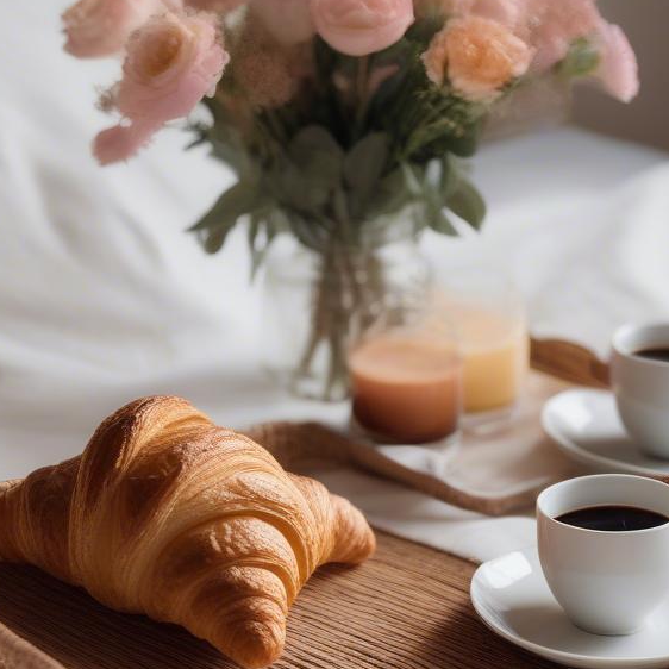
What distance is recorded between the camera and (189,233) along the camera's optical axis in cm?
144

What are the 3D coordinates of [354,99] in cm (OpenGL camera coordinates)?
(2, 18, -124)

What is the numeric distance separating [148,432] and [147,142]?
11.4 inches

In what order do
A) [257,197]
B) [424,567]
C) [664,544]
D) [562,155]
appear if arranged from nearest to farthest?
1. [664,544]
2. [424,567]
3. [257,197]
4. [562,155]

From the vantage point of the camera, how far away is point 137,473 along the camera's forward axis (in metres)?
0.89

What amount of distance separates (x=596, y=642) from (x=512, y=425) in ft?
1.33

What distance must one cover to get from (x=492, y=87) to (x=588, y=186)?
836 mm

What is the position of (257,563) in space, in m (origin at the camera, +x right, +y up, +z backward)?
(-0.04, -0.13, -0.87)

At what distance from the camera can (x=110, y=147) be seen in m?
1.14

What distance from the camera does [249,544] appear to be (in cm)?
87

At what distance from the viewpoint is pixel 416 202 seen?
49.9 inches

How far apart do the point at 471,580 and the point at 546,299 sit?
60cm

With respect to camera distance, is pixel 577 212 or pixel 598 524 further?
pixel 577 212

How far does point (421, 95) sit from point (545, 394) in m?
0.29

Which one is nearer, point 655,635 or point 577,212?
point 655,635

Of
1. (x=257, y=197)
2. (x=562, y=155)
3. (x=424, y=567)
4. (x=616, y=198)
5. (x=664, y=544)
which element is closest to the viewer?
(x=664, y=544)

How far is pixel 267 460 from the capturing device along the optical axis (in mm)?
937

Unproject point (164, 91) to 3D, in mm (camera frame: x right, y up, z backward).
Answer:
(-113, 162, -1058)

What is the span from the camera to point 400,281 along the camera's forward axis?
1336mm

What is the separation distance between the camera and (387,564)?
102cm

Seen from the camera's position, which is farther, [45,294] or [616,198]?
[616,198]

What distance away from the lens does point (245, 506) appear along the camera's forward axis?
891mm

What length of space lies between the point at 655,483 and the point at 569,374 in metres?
0.45
